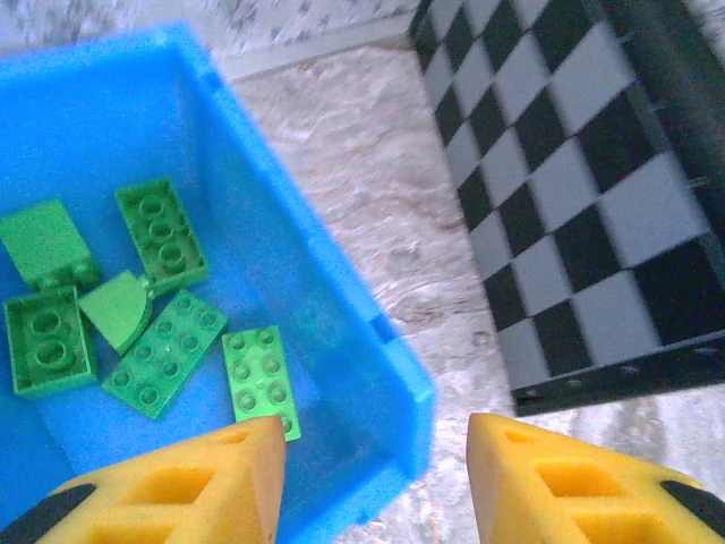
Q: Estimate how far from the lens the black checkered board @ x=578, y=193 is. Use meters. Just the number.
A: 0.239
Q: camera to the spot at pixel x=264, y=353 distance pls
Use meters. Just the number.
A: 0.246
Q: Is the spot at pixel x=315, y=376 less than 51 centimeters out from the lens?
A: Yep.
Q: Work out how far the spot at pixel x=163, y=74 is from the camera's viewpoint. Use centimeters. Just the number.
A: 20.5
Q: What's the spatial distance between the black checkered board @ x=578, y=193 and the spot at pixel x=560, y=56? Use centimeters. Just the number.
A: 7.7
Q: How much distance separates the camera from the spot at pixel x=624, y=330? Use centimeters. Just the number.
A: 21.8
